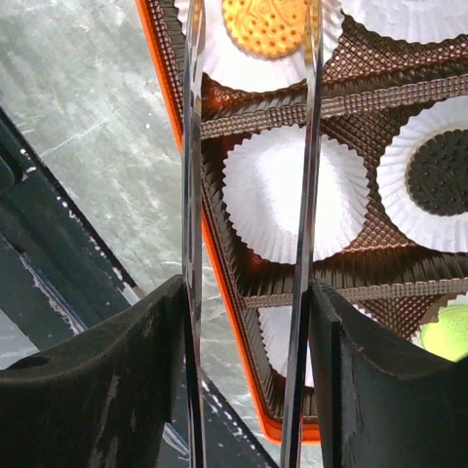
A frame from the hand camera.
Question: Reading the image line by line, starting at the top like a page of text, which of the orange cookie at (265, 24) or the black cookie at (453, 171) comes later?
A) the orange cookie B) the black cookie
Answer: B)

Question: Of the two sideways gaps around the green cookie at (457, 330), is the gap to the left border the larger one?
A) no B) yes
Answer: B)

Question: A horizontal line sweeps down the photo from the top edge. Which of the green cookie at (457, 330) or the orange cookie at (265, 24) does it touch first?
A) the orange cookie B) the green cookie
Answer: A)

Question: Which way would a fan aimed from the green cookie at (457, 330) at the orange cookie at (265, 24) push the air, right or left as seen by the camera?
A) right B) left
Answer: B)

Question: With image x growing to the right, if the target is the orange cookie at (265, 24) and the gripper is at the black cookie at (453, 171), is the error (target x minus gripper x) positive or negative?
A) negative B) positive
Answer: A)

